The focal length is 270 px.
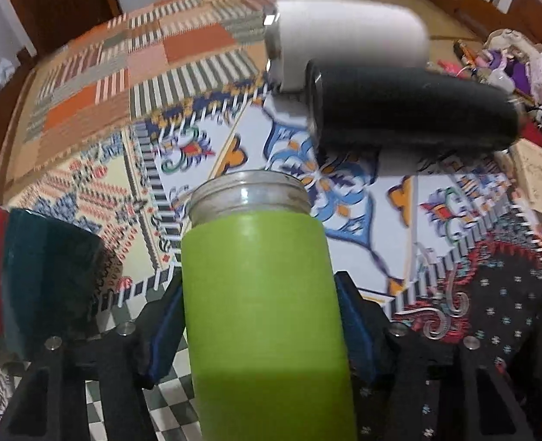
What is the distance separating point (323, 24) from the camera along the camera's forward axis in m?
0.150

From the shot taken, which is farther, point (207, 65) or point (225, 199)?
point (207, 65)

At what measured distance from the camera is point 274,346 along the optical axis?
7.7 centimetres

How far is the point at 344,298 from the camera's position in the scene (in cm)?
9.9

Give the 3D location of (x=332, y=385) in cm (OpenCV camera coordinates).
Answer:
(2.2, 5.8, 7.9)

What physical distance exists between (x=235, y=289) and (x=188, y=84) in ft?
1.805

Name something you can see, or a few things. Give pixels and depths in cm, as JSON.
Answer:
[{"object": "patterned tablecloth", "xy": [349, 207], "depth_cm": 17.2}, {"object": "lime-green cup", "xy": [262, 319], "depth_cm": 8.0}, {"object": "black flask", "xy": [410, 115], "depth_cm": 14.6}, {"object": "dark teal cup", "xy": [45, 276], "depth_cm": 10.0}, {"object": "white cup", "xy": [349, 41], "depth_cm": 15.4}]

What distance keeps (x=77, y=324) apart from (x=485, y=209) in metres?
0.308

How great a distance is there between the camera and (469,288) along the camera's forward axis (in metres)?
0.143

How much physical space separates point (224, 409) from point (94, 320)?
0.126 m

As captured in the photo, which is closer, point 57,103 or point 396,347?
point 396,347

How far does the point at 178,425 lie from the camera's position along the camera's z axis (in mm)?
117

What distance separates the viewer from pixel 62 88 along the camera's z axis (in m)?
0.555

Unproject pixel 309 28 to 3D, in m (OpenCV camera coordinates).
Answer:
(0.028, -0.134, 0.151)

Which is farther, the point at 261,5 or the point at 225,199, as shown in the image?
the point at 261,5

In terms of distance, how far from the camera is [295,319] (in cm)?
8.2

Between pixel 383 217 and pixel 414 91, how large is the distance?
0.087 meters

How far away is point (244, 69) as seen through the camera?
51.8cm
